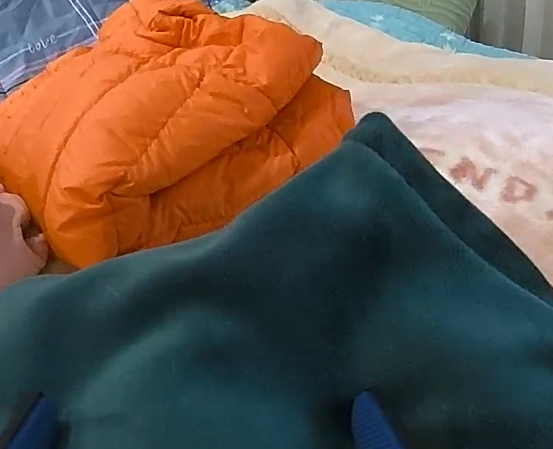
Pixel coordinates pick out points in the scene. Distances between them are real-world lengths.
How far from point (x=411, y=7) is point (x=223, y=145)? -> That's roughly 75 cm.
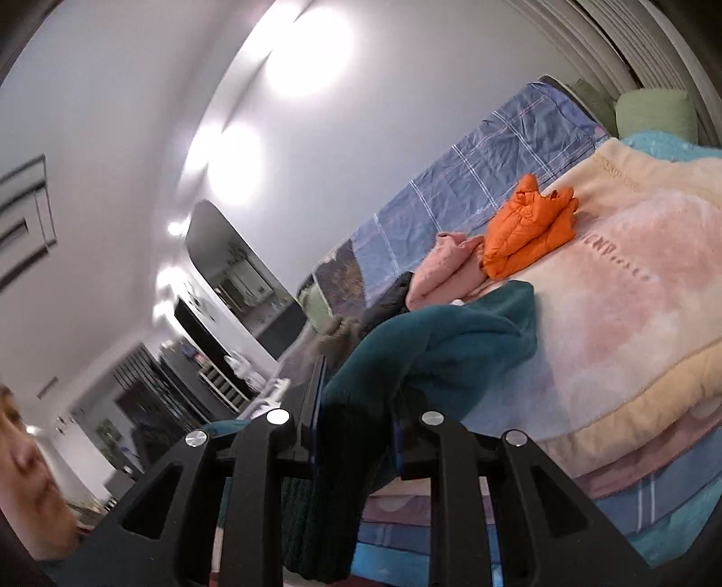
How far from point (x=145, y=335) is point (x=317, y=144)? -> That's roughly 453 cm.
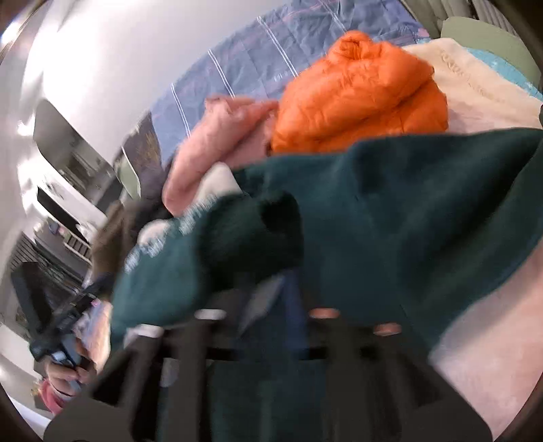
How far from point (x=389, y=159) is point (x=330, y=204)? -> That's roughly 7 cm.
